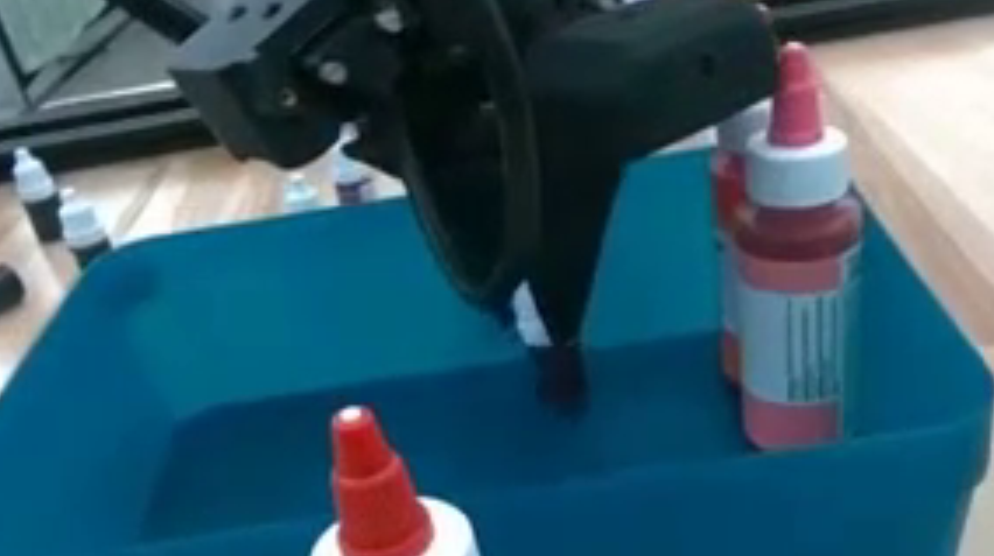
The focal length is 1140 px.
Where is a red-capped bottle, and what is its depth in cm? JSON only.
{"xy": [397, 543], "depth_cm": 17.3}
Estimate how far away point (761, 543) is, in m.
0.254
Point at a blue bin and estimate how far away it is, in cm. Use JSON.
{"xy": [124, 515], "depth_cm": 36.6}
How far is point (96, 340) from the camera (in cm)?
37.3
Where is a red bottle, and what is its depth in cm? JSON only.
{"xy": [799, 229], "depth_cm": 30.4}
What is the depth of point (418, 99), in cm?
29.2
